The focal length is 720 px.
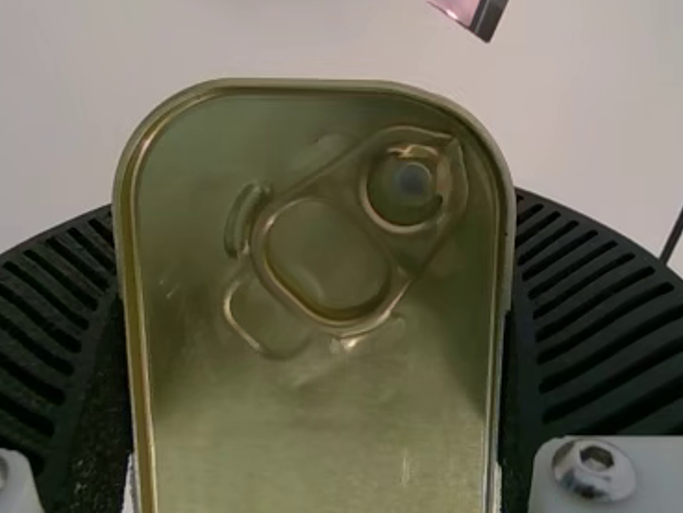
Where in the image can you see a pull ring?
[332, 247]

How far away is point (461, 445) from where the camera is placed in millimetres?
109

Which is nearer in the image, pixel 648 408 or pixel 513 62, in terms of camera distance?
pixel 648 408

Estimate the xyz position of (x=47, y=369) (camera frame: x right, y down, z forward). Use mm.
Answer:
(-36, 14, 93)

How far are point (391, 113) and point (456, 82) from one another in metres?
0.29

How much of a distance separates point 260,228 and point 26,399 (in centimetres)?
3.8

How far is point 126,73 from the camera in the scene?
0.862ft

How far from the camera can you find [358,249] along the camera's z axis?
10.7cm

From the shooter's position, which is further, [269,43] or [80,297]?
[269,43]

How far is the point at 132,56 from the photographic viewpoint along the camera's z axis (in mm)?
261

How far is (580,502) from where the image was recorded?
2.55 inches

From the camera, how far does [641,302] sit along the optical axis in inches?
3.81

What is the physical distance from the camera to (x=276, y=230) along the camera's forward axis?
10.7 centimetres

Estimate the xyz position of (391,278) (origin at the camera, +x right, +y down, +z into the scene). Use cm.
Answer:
(0.7, 0.3, 10.7)

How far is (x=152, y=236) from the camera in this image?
0.10 m

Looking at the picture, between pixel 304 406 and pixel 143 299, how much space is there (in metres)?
0.03

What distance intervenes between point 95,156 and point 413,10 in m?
0.17

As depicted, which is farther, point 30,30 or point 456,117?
point 30,30
